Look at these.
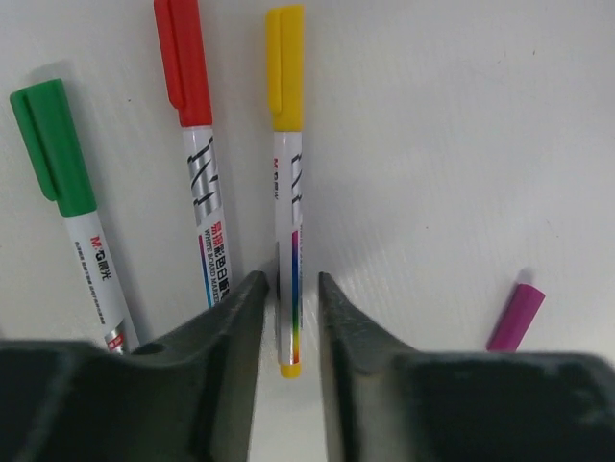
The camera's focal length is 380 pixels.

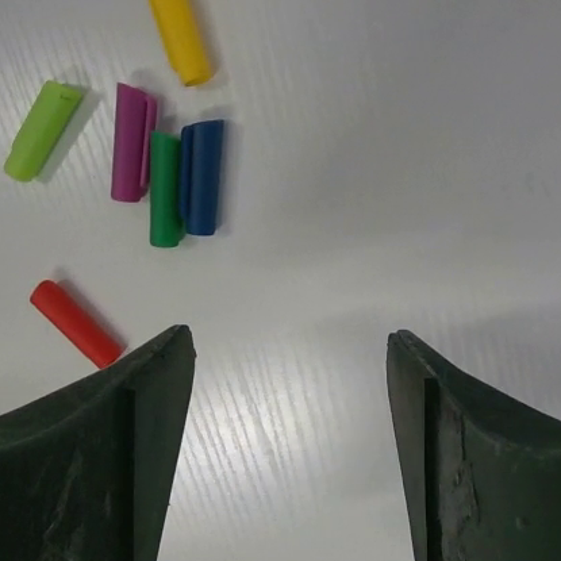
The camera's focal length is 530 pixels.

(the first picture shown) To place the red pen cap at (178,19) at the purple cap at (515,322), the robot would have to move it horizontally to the right in the image.
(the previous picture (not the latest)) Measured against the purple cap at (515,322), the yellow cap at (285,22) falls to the left in the image.
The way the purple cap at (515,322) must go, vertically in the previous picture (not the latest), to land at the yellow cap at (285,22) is up.
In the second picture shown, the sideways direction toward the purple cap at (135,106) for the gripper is left.
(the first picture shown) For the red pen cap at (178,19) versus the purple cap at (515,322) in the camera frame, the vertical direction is up.
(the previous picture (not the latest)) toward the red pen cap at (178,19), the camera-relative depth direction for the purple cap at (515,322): closer
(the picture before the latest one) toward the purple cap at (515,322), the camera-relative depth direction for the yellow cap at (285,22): farther
